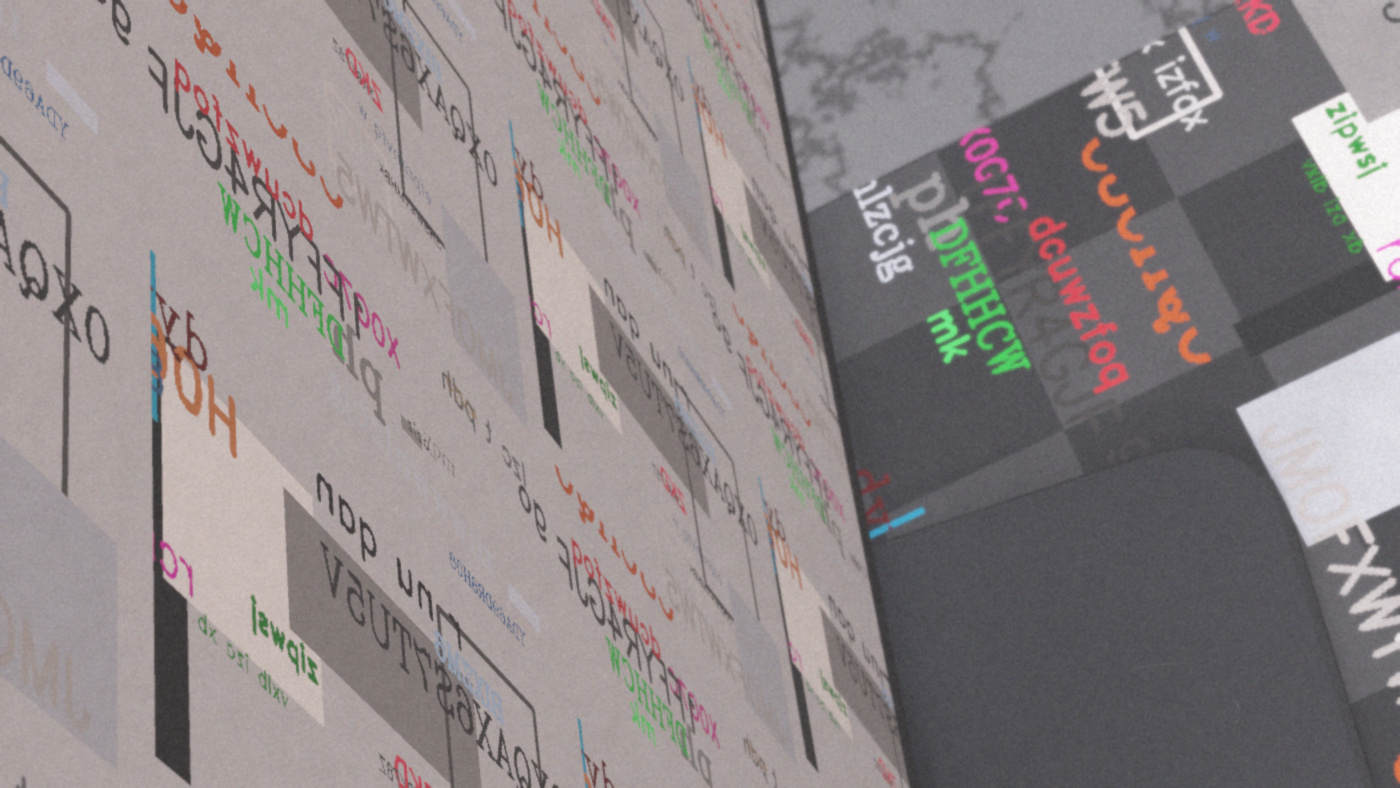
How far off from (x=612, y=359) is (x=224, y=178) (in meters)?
0.139

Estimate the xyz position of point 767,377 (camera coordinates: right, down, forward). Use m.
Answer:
(0.013, -0.003, 0.554)

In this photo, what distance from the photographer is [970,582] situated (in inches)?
26.11

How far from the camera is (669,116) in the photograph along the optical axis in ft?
1.795

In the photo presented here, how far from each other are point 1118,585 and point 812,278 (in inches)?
3.90

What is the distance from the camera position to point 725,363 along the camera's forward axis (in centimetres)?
52.3

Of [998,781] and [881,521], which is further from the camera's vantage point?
[881,521]

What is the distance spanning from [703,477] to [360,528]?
163 mm

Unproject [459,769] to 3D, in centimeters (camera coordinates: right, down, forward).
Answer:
(-2.7, 4.3, 32.4)

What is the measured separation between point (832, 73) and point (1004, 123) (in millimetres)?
1317

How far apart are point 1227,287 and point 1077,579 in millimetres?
90

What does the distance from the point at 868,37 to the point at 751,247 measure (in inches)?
59.11

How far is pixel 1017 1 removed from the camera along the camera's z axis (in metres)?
2.025

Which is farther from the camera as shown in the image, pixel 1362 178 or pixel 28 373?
pixel 1362 178

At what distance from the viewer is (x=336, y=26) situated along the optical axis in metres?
0.371

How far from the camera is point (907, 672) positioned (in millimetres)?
657

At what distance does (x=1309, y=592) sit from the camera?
0.630m

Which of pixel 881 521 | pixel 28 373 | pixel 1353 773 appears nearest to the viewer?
pixel 28 373

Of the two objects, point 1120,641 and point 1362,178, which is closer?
point 1120,641

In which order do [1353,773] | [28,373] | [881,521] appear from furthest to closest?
[881,521], [1353,773], [28,373]

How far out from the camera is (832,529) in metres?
0.565

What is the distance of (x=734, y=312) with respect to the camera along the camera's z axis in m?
0.545

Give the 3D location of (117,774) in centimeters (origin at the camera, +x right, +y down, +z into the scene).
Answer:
(-5.0, 3.3, 24.5)
